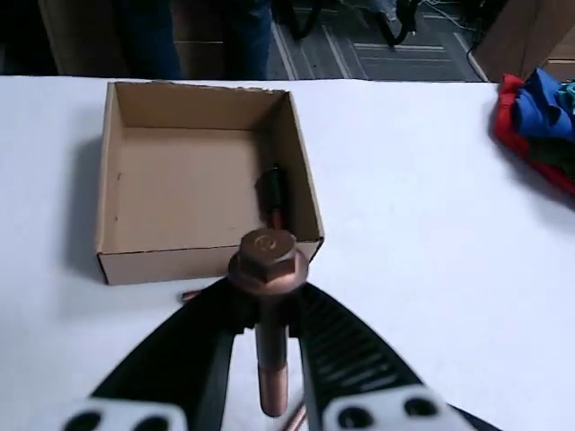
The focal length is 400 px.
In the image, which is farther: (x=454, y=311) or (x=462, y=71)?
(x=462, y=71)

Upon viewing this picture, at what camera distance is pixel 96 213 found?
12.55 inches

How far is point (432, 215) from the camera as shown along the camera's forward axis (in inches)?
15.51

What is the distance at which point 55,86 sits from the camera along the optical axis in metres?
0.377

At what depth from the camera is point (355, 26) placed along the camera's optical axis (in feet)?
5.711

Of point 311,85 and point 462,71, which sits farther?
point 462,71

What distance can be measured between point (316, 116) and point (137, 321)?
0.271m

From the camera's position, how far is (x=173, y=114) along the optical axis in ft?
1.190

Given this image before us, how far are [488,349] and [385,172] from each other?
183mm

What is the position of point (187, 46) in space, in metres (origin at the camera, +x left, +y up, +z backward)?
(0.284, 0.473, -1.138)

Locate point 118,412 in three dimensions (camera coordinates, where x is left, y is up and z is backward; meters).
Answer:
(0.031, -0.036, -0.074)

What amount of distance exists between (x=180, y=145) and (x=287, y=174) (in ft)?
0.335

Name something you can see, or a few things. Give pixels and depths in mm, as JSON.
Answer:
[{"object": "bolt", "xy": [270, 359], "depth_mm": 135}]

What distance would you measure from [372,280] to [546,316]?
0.532 feet

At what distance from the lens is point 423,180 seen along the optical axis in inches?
16.37

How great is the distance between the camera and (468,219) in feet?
1.313

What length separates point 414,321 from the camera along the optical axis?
1.076ft

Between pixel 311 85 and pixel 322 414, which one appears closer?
pixel 322 414
